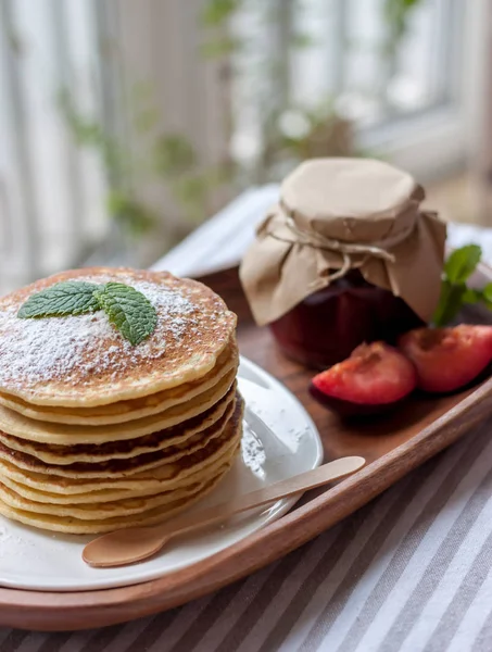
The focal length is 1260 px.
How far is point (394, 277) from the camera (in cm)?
58.9
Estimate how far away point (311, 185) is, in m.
0.612
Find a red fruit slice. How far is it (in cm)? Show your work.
Pixel: (366, 380)
Opposite edges: (313, 395), (414, 368)
Size in pixels = sqrt((414 - 313)**2 + (395 - 368)**2) = 105 px
Real size ~ 4.7 cm
Depth = focal length * real size / size in pixels = 1260 * 4.7 / 105 = 56.4 cm
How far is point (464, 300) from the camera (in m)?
0.635
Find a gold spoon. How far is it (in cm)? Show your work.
Pixel: (219, 513)
Opposite edges: (85, 561), (365, 461)
Size in pixels = sqrt((365 - 85)**2 + (561 - 461)**2) = 297 px
Real size ~ 11.7 cm
Depth = focal length * real size / size in pixels = 1260 * 11.7 / 297 = 49.6 cm
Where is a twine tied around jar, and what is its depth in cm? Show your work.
Pixel: (341, 245)
Opposite edges: (266, 233), (405, 239)
Size in pixels = sqrt((405 - 266)**2 + (239 - 233)**2) = 139 px
Real size ~ 6.5 cm
Depth = focal length * real size / size in pixels = 1260 * 6.5 / 139 = 58.9 cm
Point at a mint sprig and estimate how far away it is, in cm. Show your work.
Pixel: (95, 300)
Opposite edges: (29, 297), (156, 314)
Size in pixels = sqrt((156 - 29)**2 + (314 - 297)**2) = 128 px
Real size ~ 5.3 cm
Depth = focal length * real size / size in pixels = 1260 * 5.3 / 128 = 52.2 cm
